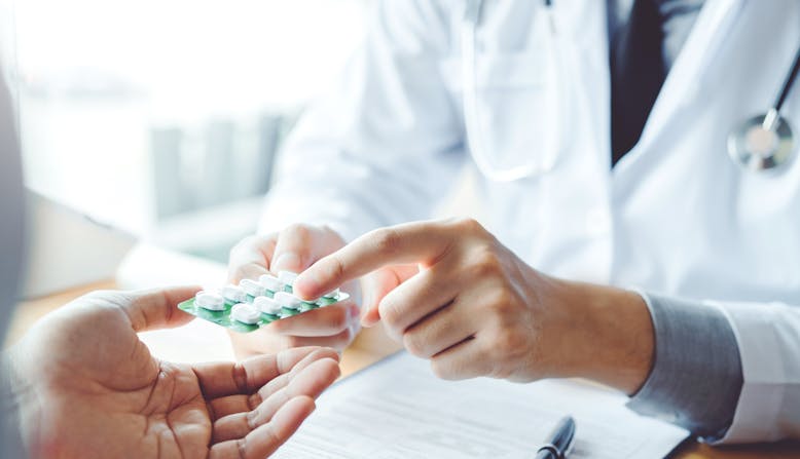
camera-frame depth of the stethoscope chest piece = 82.8 cm
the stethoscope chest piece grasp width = 4.5 cm
